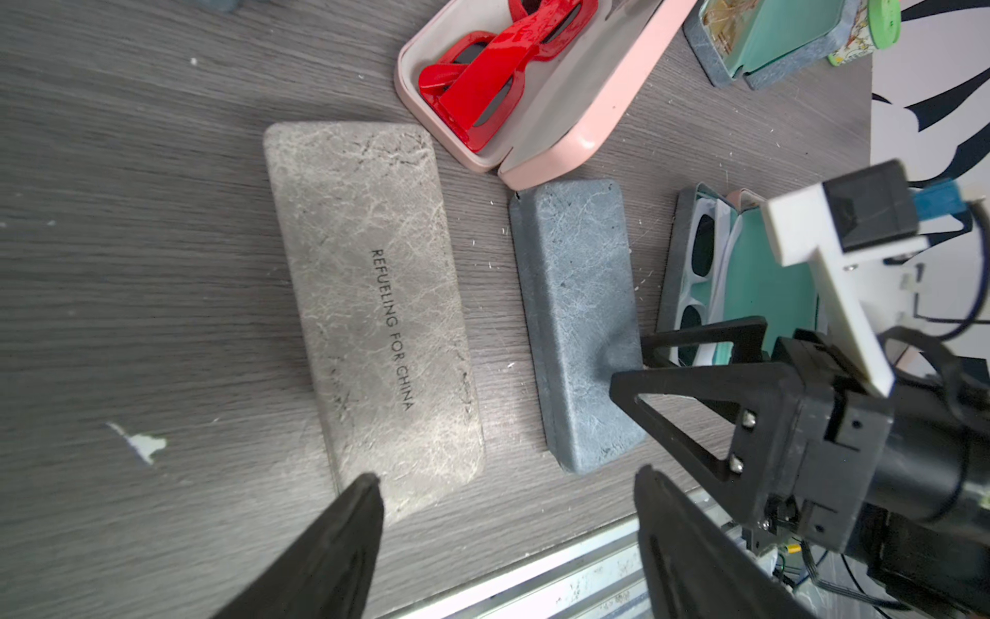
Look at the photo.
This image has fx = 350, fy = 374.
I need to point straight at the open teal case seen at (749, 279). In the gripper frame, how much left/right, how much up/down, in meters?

It's 0.203 m right and 0.027 m down.

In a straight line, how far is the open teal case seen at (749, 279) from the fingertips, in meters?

Estimated at 0.286 m.

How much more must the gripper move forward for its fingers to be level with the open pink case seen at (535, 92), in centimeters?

Looks like 17.3 cm.

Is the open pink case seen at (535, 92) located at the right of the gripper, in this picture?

yes

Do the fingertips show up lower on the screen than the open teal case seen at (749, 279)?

Yes.

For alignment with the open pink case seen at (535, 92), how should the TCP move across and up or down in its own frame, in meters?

Go 0.020 m right and 0.098 m up.

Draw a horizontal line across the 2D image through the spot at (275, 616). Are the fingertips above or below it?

The fingertips appear above the spot at (275, 616) in the 2D image.

